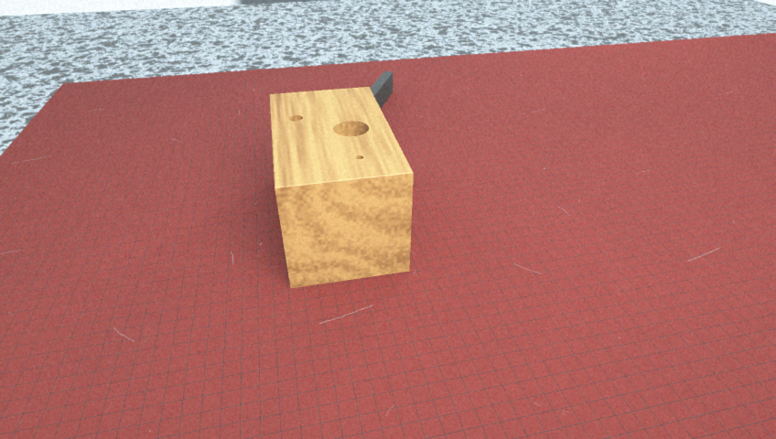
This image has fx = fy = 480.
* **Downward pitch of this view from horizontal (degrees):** 36
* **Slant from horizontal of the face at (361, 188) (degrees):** 90
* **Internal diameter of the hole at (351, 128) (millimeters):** 21
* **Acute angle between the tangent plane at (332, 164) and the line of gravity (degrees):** 90
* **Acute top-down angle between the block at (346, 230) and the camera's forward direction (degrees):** 13
